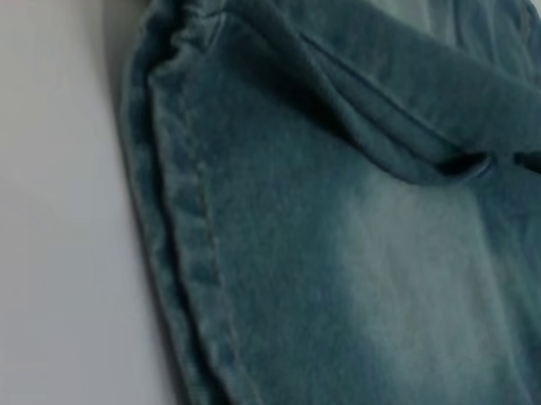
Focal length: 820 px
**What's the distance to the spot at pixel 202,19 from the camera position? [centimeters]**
Its depth is about 19.7 cm.

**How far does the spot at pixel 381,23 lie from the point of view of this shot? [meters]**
About 0.274 m from the camera.

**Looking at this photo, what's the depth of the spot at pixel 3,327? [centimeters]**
It's 14.8 cm away.

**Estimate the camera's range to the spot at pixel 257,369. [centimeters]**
Estimated at 20.2 cm.

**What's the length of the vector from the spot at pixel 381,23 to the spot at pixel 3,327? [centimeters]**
approx 17.2 cm

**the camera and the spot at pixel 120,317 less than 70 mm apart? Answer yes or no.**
No

